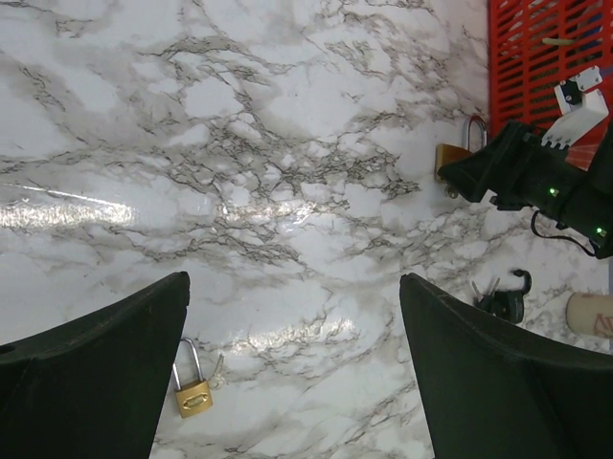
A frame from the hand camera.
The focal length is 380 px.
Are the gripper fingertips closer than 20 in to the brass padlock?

yes

